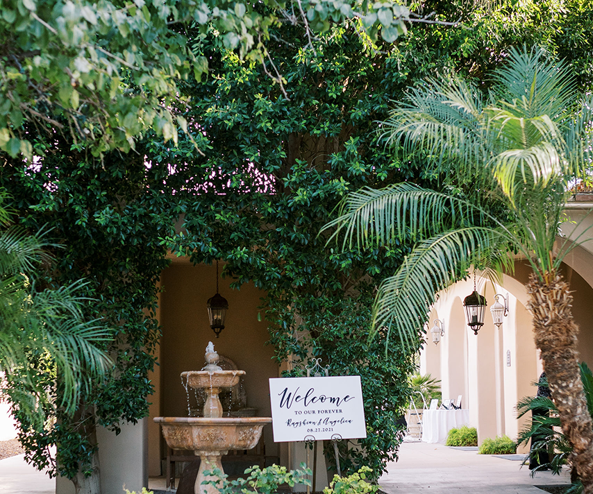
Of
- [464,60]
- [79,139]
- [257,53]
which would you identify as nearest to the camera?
[257,53]

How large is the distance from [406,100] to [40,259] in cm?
412

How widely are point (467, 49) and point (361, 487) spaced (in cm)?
461

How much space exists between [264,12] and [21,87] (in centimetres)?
384

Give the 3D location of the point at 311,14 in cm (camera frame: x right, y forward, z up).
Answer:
(8, 427, 131)

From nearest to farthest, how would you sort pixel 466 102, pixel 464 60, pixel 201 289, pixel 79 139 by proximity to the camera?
pixel 466 102 < pixel 79 139 < pixel 464 60 < pixel 201 289

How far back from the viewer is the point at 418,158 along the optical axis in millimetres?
7900

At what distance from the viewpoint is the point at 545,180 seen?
4.89 m

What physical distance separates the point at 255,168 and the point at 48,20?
4710 millimetres

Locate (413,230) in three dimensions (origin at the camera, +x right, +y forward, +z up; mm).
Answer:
(961, 6302, 135)

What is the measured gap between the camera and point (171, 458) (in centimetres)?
1006

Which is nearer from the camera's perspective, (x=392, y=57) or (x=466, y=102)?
(x=466, y=102)

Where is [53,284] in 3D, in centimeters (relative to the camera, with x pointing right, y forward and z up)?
(-251, 794, -39)

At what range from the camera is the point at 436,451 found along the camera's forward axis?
16.7 m

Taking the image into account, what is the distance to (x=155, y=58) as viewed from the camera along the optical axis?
4.45 m

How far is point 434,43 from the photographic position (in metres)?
8.36

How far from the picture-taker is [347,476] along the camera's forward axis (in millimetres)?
8153

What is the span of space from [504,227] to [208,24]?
3.18 m

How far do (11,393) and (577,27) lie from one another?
285 inches

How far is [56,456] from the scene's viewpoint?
335 inches

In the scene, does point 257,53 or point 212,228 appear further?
point 212,228

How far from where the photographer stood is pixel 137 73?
13.9 ft
